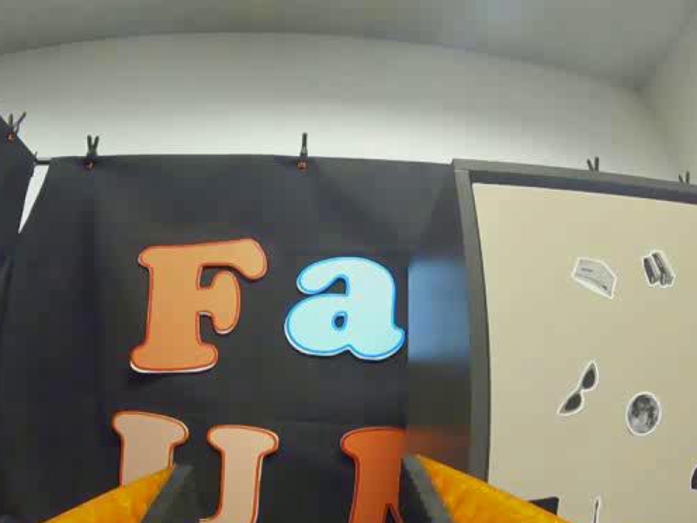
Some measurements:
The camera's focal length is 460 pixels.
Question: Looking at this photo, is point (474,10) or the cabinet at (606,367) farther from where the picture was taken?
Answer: Point (474,10).

